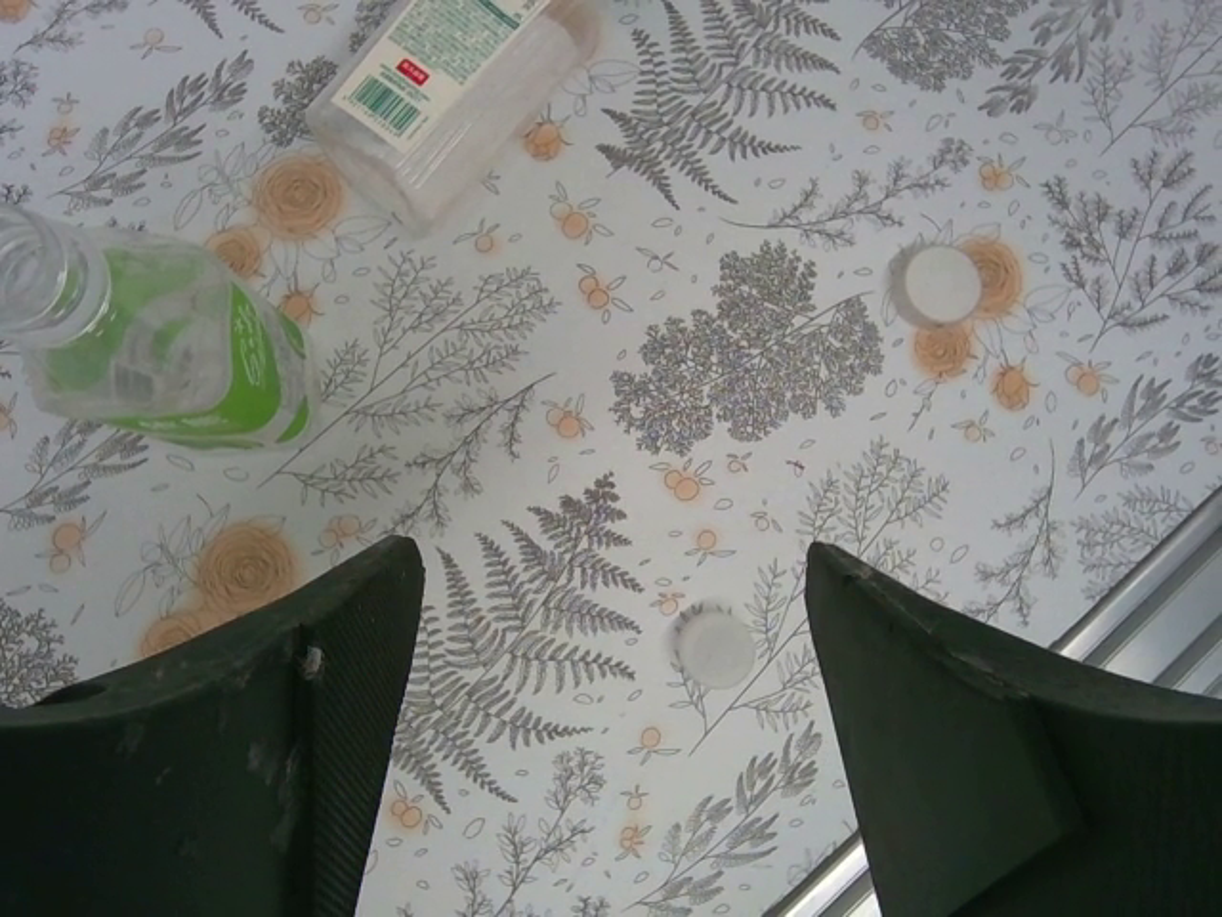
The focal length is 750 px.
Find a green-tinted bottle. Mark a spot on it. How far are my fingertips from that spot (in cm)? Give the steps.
Where the fingertips would meet: pixel (610, 554), depth ≈ 14.9 cm
Green-tinted bottle: pixel (163, 352), depth ≈ 21.9 cm
Ahead = object depth − fingertip depth = 21.9 − 14.9 = 7.0 cm
Right of the fingertips ≈ -13.1 cm
Down from the fingertips ≈ -5.1 cm
Total distance = √(ahead² + right² + down²) = √(7.0² + (-13.1)² + (-5.1)²) = 15.7 cm
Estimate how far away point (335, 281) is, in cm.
34.0
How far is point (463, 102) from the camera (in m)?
0.29
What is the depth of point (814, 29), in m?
0.37
